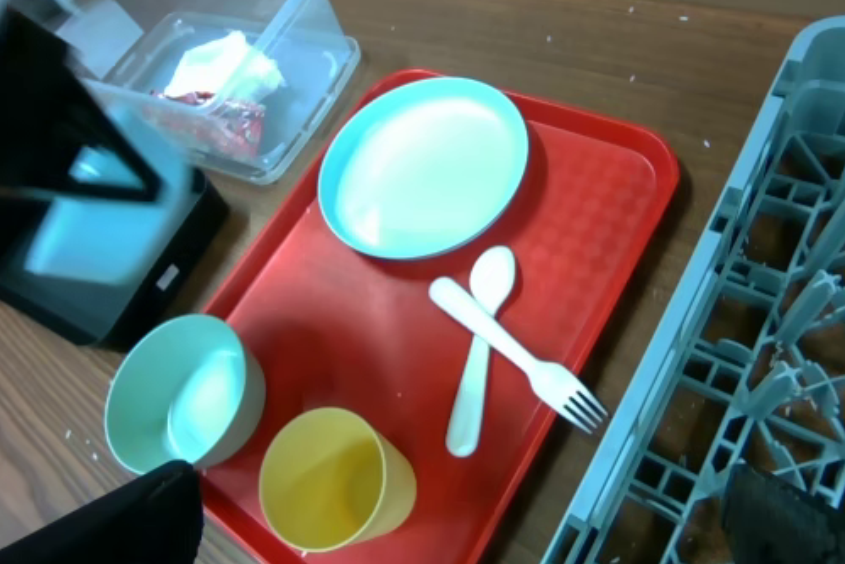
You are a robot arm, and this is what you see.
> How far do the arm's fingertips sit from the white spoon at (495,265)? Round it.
Around 32 centimeters, I'd say.
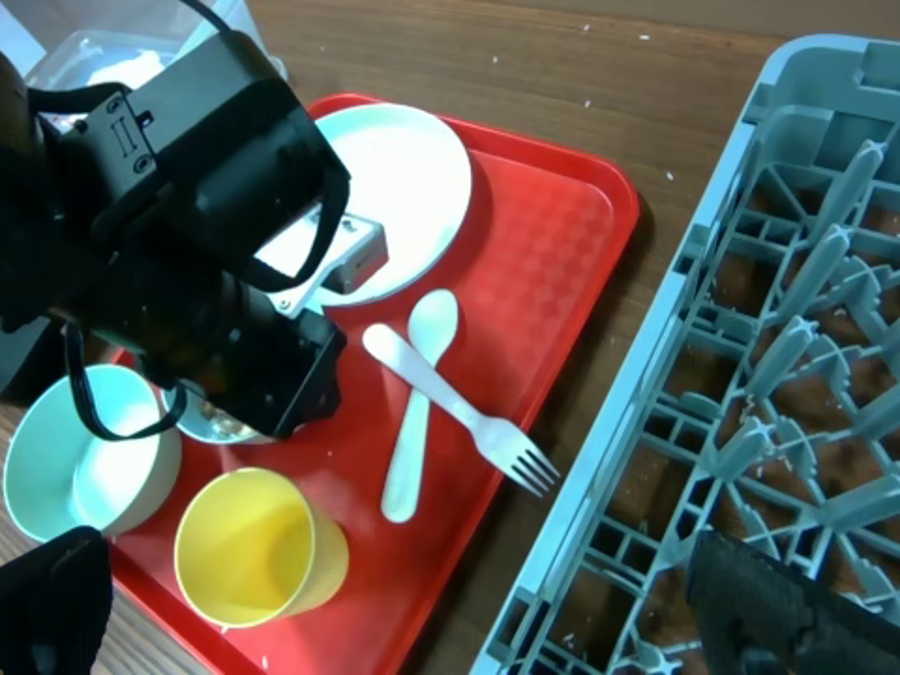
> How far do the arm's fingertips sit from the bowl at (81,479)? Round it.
Around 41 centimeters, I'd say.
